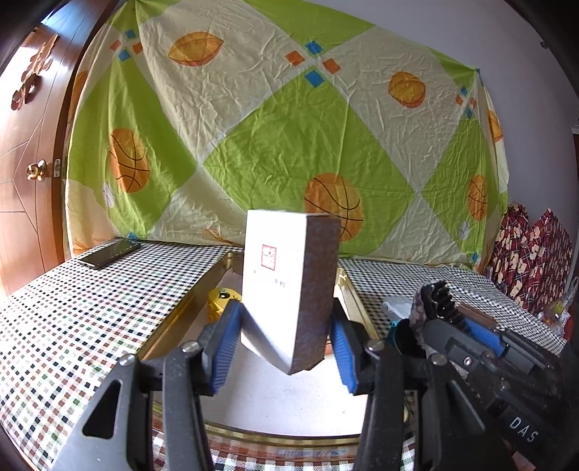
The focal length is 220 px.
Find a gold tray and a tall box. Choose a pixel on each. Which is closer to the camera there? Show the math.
Gold tray: at (174, 319), depth ≈ 18.9 cm
Tall box: at (290, 283), depth ≈ 8.9 cm
Depths: 8.9 < 18.9
Answer: tall box
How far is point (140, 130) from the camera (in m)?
0.393
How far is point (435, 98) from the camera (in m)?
0.428
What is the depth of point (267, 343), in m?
0.100
